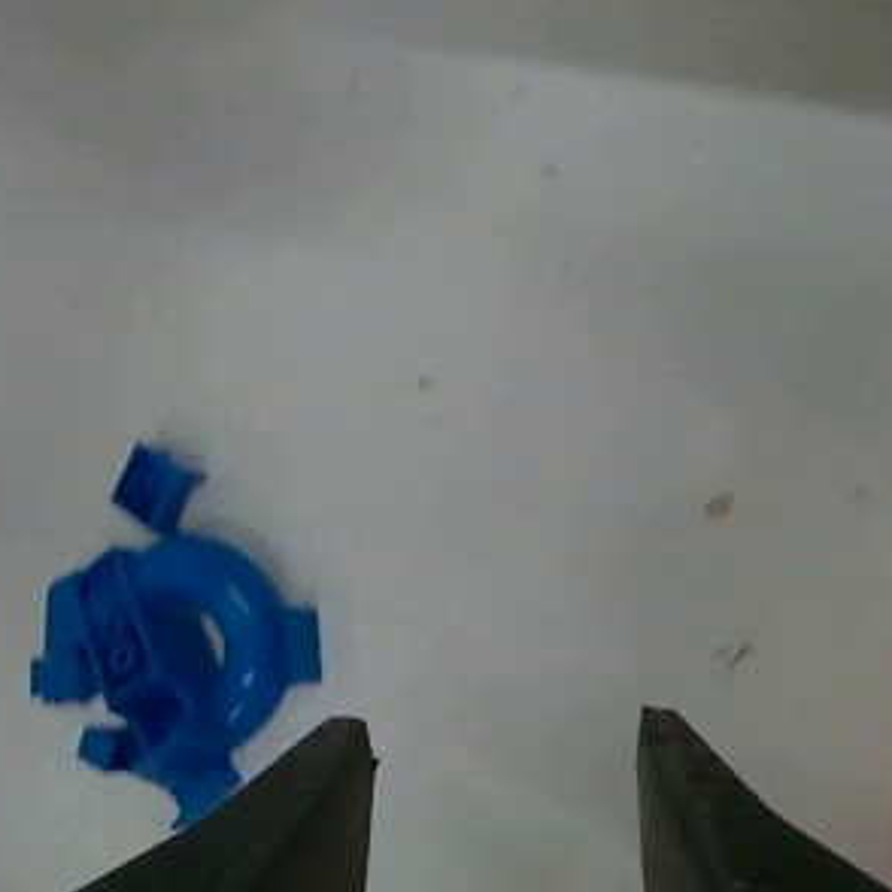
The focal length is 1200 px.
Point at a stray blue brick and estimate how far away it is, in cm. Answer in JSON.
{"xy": [125, 638], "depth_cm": 25.2}
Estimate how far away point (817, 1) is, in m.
0.216
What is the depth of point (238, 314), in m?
0.273
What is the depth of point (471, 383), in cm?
24.1
